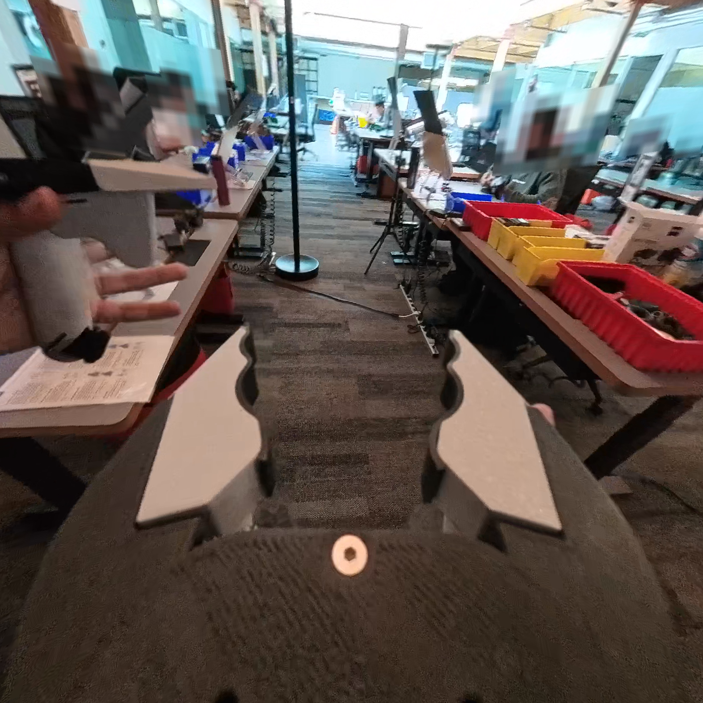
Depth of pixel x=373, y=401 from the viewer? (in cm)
157.7 cm or so.

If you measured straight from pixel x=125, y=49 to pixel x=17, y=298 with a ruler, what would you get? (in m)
I get 7.536 m.

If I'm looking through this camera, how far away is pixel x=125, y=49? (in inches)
Its depth is about 188.6 in.

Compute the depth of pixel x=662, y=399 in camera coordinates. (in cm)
Roughly 89.5 cm.

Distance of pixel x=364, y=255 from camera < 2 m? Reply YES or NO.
NO

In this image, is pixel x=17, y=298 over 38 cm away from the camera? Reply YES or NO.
NO

